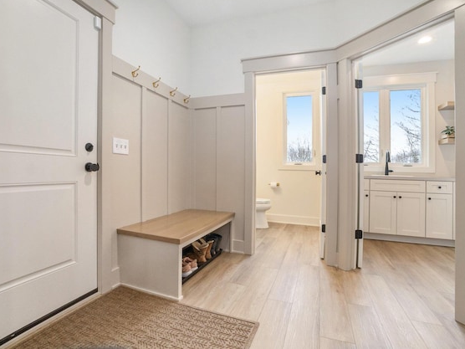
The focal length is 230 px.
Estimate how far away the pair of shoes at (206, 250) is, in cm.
232.0
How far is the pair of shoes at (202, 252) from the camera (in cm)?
220.9
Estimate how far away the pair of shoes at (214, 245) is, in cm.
253.1
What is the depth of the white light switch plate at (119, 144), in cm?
184.3
